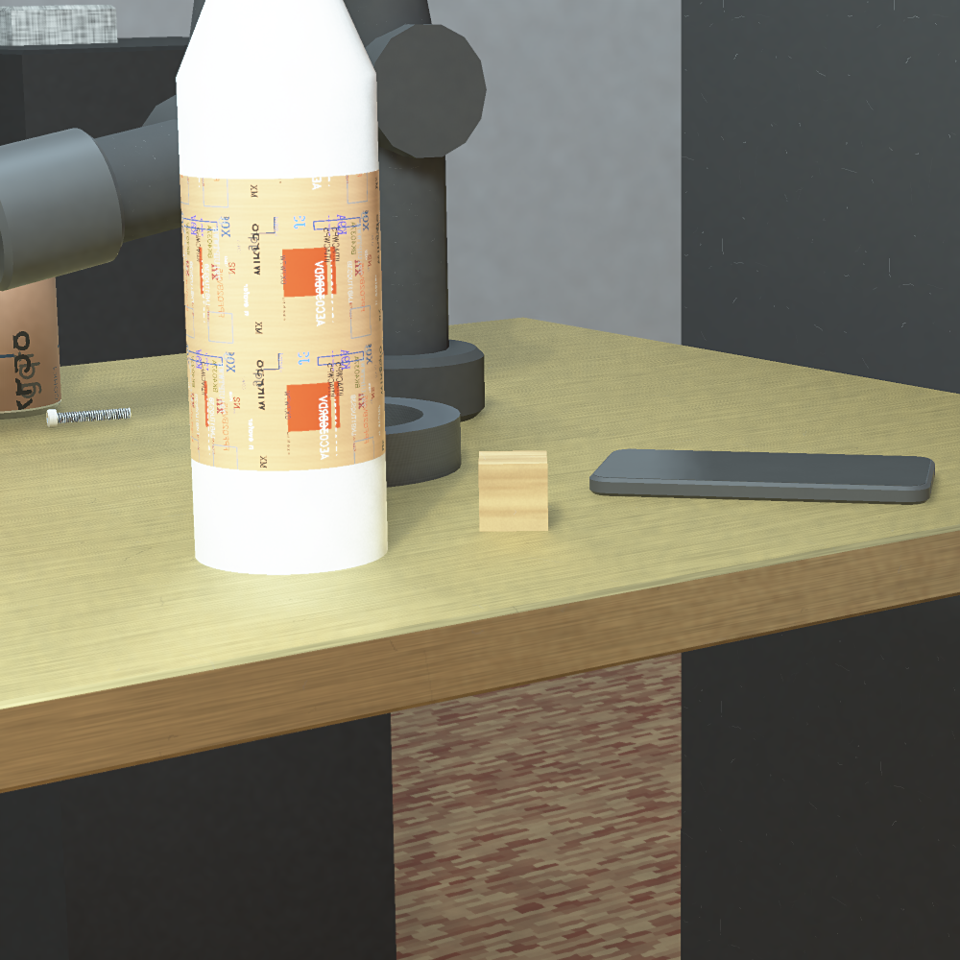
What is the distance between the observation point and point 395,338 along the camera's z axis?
124.4cm

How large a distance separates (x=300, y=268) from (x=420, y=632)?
15.0cm

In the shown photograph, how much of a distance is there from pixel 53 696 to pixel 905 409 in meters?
0.614

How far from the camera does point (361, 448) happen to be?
938mm

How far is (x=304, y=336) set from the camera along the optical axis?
917 mm

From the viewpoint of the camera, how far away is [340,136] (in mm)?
910

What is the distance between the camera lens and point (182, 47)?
7.825ft

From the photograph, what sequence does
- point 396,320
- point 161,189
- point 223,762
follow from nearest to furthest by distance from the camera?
point 161,189
point 396,320
point 223,762

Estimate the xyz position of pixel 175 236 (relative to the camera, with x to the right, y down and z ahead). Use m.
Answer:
(-0.299, -0.239, 2.410)

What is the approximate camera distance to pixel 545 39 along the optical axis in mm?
4476

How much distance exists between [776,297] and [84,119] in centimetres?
92.4

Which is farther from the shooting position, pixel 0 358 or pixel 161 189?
pixel 0 358

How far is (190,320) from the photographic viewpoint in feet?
3.072

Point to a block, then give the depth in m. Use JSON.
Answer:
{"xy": [513, 491], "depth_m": 0.998}

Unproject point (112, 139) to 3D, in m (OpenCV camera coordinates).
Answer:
(-0.175, -0.162, 1.167)

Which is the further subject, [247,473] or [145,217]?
[145,217]

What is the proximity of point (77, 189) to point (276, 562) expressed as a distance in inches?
11.18

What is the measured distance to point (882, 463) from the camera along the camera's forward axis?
1087mm
